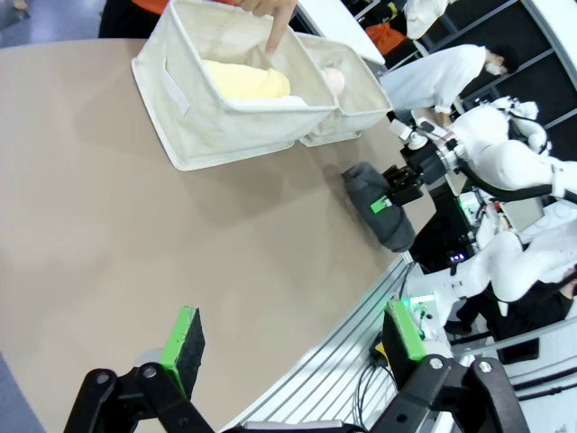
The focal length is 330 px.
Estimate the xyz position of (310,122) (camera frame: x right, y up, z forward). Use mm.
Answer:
(38, 167, 528)

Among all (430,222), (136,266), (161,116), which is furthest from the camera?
(430,222)

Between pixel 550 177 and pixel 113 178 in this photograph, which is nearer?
pixel 113 178

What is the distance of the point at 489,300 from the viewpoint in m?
2.13

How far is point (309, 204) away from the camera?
1.995 feet

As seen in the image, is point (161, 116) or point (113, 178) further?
point (161, 116)

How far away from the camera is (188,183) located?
44.6cm

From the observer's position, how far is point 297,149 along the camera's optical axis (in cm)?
65.2

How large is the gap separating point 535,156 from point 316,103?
0.42 metres

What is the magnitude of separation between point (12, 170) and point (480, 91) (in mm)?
5116

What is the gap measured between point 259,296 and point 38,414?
1.087 feet

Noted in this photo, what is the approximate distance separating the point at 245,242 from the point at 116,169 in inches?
8.29

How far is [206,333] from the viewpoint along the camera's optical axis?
1.244ft

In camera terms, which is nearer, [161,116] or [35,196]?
[35,196]

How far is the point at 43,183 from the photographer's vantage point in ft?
0.99

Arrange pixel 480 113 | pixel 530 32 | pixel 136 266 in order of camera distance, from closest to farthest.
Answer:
1. pixel 136 266
2. pixel 480 113
3. pixel 530 32

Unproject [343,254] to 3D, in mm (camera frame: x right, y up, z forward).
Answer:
(107, -63, 622)

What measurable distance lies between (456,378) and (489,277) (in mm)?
941

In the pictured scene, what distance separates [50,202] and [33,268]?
0.259ft

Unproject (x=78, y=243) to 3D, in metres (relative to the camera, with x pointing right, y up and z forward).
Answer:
(-0.233, -0.023, 0.313)

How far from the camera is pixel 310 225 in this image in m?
0.59

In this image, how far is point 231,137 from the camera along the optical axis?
0.42 meters

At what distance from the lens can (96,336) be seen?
0.29 metres
